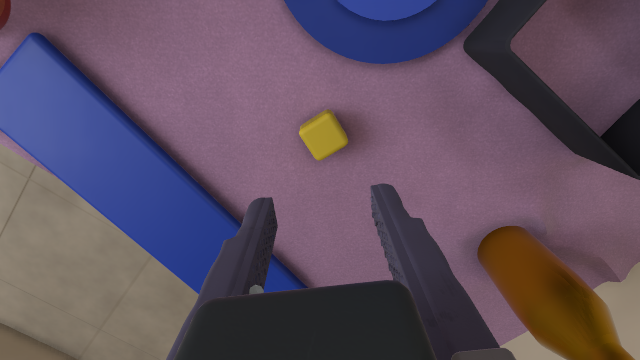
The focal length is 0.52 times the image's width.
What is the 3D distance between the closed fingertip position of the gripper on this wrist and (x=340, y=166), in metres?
0.164

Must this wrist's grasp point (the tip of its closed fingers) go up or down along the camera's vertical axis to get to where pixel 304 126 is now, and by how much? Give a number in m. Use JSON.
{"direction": "up", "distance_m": 0.059}

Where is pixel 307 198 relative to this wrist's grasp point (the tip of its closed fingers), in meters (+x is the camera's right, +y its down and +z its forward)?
(-0.014, 0.006, 0.173)

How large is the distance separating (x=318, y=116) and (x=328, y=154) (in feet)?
0.112

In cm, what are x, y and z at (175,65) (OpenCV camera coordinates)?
(-12.6, -9.9, 29.5)

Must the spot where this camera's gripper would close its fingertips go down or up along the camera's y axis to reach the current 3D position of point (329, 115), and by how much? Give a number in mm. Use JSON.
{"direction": "up", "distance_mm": 67}

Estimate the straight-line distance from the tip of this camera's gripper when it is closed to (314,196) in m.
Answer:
0.173

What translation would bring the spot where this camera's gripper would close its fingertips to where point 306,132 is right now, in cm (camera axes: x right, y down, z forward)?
(-1.3, -5.4, 12.2)

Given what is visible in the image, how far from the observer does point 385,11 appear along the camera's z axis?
0.269 meters

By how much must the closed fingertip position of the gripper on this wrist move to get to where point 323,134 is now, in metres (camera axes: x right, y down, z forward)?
(0.002, -0.052, 0.123)

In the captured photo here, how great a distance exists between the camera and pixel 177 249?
34.5 centimetres

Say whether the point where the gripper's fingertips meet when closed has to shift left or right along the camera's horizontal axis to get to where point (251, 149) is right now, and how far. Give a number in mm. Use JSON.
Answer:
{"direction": "left", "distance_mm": 67}

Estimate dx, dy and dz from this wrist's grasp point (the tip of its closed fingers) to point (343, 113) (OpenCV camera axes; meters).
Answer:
(0.020, -0.074, 0.143)

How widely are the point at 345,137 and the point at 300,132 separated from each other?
39 millimetres

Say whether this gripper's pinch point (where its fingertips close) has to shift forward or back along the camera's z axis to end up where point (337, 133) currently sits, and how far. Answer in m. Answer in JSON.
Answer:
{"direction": "forward", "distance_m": 0.123}

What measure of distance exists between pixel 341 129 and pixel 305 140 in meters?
0.033

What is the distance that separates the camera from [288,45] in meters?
0.289

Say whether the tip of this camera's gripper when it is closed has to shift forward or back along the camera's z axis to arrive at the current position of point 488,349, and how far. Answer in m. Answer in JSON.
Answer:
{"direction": "back", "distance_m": 0.097}

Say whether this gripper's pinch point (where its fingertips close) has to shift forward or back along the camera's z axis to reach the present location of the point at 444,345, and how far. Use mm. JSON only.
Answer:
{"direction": "back", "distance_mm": 93}

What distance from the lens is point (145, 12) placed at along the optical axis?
280 mm
